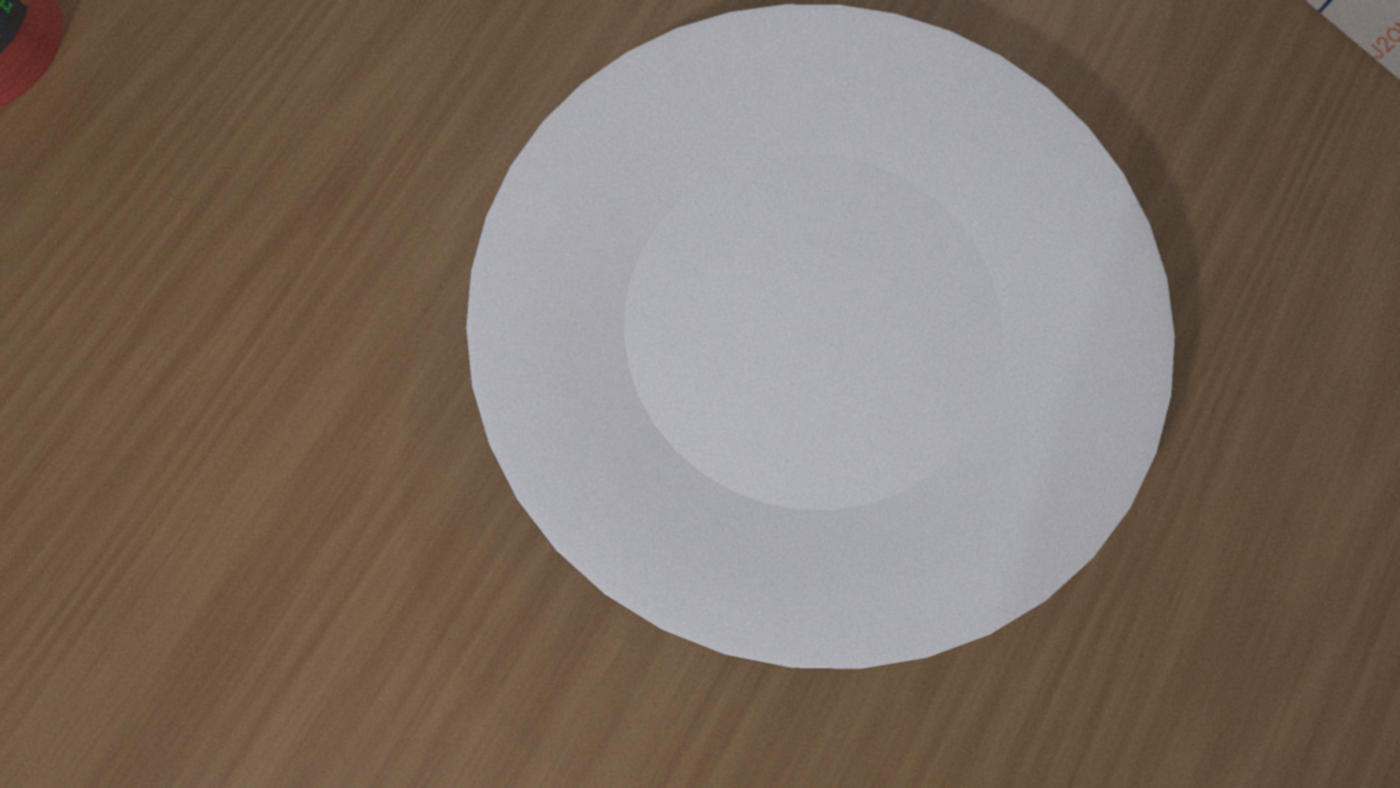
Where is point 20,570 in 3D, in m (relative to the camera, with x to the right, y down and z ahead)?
(-0.179, 0.046, 0.249)

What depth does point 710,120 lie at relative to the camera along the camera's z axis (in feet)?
0.897

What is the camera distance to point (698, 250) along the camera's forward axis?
26.9cm

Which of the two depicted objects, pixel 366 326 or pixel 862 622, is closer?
pixel 862 622

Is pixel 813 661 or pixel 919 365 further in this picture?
pixel 919 365

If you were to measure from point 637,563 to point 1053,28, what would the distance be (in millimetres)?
208

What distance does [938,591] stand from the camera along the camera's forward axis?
23.2 cm

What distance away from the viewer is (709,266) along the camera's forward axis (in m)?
0.267

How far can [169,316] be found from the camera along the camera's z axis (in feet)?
0.880

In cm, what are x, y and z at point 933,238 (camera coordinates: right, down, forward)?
(6.7, -4.4, 26.9)

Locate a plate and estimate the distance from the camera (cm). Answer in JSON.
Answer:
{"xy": [820, 336], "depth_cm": 26.2}

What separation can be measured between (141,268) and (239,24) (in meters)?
0.084

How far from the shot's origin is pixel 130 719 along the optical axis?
0.239 metres

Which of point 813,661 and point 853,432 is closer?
point 813,661

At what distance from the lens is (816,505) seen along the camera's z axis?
24.9 centimetres

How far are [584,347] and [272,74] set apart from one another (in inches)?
5.33

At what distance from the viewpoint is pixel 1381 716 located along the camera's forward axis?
0.781ft

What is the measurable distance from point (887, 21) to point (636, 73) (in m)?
0.074
